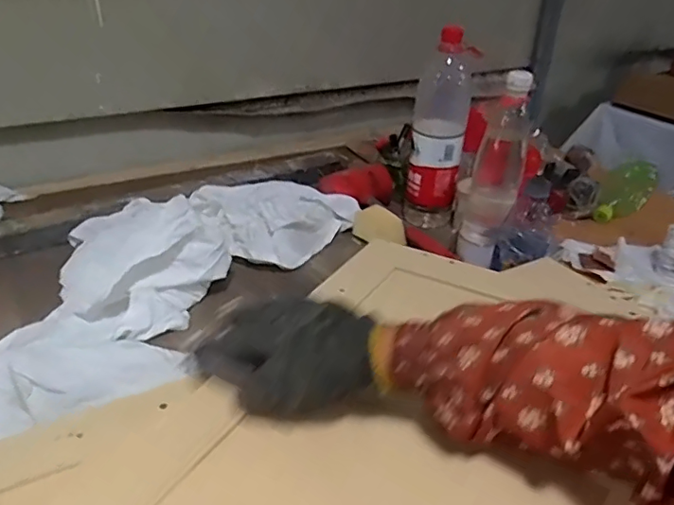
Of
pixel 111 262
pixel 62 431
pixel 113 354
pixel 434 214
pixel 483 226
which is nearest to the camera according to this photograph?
pixel 62 431

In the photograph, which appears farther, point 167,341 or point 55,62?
point 55,62

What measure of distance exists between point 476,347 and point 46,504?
30.1 cm

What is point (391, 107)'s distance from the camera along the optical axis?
1.39 m

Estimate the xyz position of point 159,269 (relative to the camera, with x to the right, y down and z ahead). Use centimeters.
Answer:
(-23.0, 2.6, 71.4)

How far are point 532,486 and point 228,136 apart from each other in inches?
42.11

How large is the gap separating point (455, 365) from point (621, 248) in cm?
70.3

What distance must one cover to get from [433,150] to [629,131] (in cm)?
87.4

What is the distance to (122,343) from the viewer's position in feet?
2.10

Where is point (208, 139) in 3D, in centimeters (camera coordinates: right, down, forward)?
(-28.2, -24.2, 125.3)

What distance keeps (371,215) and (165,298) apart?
14.59 inches

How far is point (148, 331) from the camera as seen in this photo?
0.68m

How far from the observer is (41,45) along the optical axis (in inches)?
41.96

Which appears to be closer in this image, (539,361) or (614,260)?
(539,361)

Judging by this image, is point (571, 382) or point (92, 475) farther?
point (92, 475)

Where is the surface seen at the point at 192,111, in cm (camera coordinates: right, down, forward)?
(-30.6, -29.4, 121.8)

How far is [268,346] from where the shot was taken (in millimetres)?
395

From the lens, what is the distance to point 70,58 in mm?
1094

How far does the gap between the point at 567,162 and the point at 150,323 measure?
844mm

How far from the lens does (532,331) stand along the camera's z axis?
1.082 ft

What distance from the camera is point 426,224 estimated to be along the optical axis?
1015mm

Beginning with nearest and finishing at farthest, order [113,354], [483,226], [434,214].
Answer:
1. [113,354]
2. [483,226]
3. [434,214]

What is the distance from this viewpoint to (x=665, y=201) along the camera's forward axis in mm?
1025
